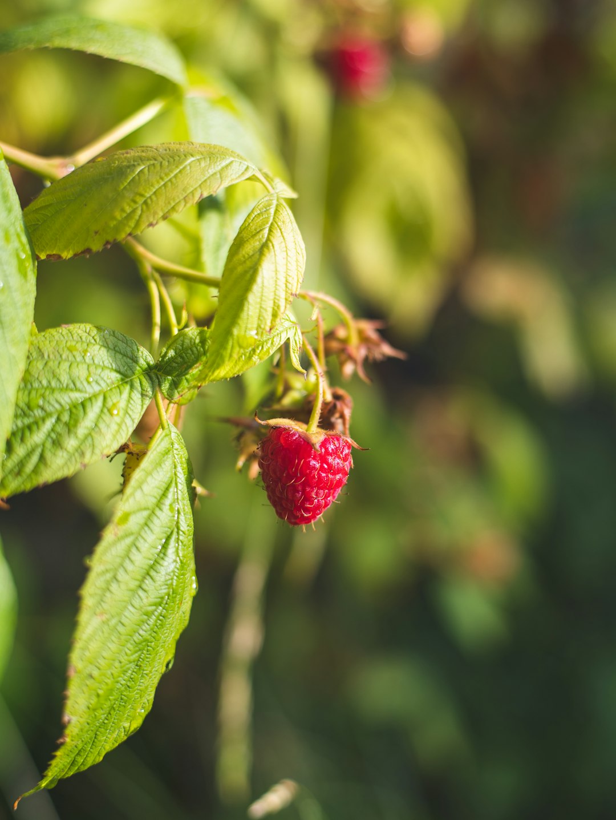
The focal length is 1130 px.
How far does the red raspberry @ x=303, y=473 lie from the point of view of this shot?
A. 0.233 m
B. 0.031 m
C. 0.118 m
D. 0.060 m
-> A
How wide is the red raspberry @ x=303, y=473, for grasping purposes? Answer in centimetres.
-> 1.9 cm.
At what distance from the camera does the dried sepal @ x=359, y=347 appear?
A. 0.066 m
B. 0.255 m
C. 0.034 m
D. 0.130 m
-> B
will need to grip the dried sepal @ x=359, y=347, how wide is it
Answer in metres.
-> 0.013 m.
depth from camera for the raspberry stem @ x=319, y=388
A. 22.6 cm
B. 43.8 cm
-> A
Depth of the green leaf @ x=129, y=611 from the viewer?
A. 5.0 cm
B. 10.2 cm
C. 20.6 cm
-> C
